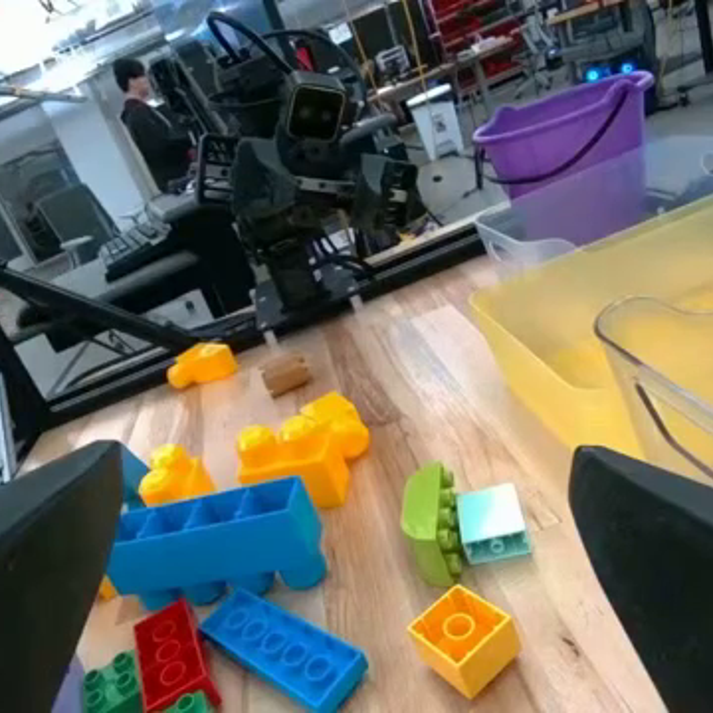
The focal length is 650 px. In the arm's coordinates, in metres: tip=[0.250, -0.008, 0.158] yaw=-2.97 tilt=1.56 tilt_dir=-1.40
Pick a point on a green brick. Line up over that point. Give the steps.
Green brick: pixel (111, 684)
Going straight down, the gripper lands: below the picture
Gap right in the picture: about -0.170 m
Gap up in the picture: about 0.145 m
Picture right, in the arm's axes = (cos(yaw), sin(yaw)) = (cos(-2.97), sin(-2.97)) = (-0.985, -0.171)
Picture up, in the arm's axes = (-sin(yaw), cos(yaw)) = (0.171, -0.985)
Move = gap right * picture right + gap up * picture up = -0.170 * (-0.985, -0.171) + 0.145 * (0.171, -0.985) = (0.192, -0.114) m
Target = tip + move = (0.250, -0.008) + (0.192, -0.114) = (0.442, -0.122) m
Distance to move = sqrt(0.192^2 + (-0.114)^2) = 0.223 m
Lined up to begin with (within 0.02 m)? 0.223 >= 0.02, so no
